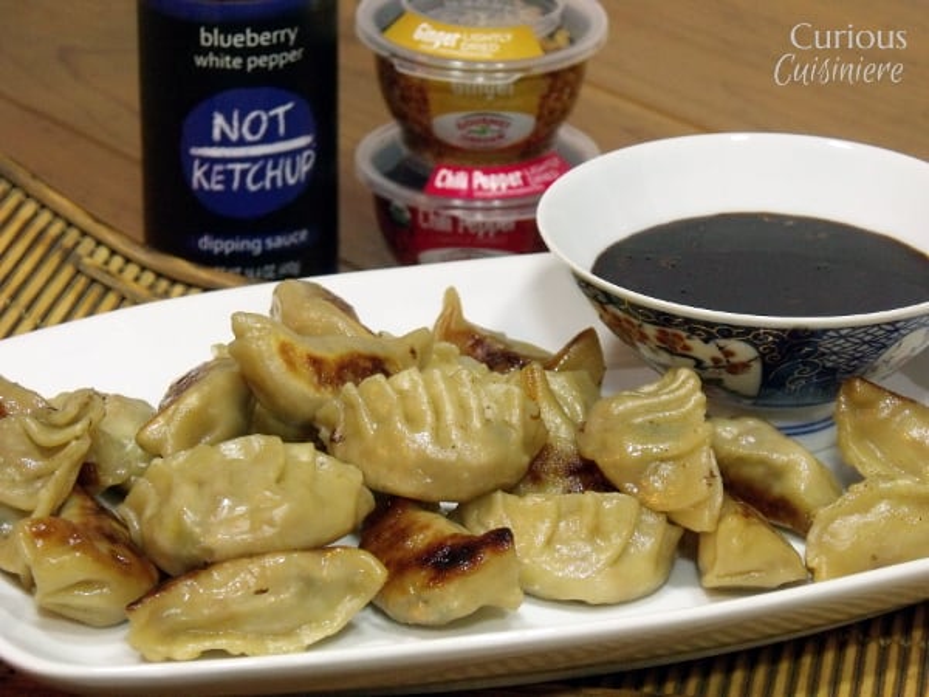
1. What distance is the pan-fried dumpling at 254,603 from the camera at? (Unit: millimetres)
Roughly 706 mm
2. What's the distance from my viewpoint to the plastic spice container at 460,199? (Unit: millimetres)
Roughly 969 mm
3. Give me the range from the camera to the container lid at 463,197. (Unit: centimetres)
Roughly 96.9 cm
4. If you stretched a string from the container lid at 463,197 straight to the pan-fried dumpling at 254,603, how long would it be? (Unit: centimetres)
Roughly 29.6 cm
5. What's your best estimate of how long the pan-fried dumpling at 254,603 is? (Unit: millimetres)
Roughly 69 mm
